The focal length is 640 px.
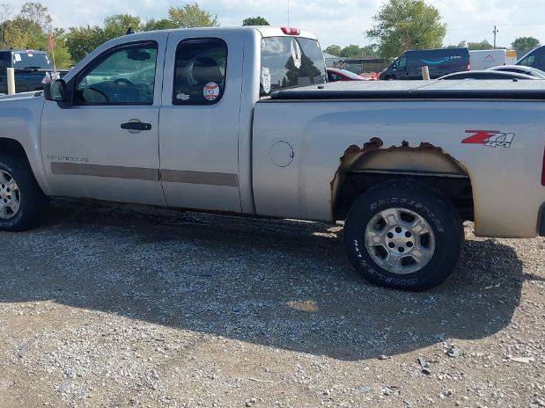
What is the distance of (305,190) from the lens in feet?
16.6

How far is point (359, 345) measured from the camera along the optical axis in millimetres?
4061

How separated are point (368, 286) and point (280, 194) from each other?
3.27 feet

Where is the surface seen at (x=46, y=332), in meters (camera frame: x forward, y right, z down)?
(4.21, -1.50, 0.85)

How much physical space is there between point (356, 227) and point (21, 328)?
249 centimetres

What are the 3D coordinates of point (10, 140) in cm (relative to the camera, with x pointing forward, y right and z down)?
(646, -268, -65)

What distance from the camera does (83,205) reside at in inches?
300

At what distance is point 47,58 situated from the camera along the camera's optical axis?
705 inches

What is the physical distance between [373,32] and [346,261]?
6815 centimetres

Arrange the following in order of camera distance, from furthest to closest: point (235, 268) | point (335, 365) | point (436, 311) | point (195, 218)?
point (195, 218) > point (235, 268) > point (436, 311) > point (335, 365)

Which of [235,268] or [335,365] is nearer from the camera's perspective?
[335,365]

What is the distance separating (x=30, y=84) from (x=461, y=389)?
51.6 ft

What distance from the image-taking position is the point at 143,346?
4.03 m

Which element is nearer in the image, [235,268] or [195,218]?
[235,268]

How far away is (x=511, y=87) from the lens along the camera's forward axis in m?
4.73

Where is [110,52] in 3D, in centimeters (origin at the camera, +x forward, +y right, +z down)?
(584, -149, -140)

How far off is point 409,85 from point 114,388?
3.38 meters

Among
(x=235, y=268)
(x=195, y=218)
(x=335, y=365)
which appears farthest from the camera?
(x=195, y=218)

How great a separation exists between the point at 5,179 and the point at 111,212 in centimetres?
137

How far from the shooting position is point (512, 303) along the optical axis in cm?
469

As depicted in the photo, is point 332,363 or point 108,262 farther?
point 108,262

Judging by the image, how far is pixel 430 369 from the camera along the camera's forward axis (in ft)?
12.3

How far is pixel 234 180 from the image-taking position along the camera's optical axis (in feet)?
17.4
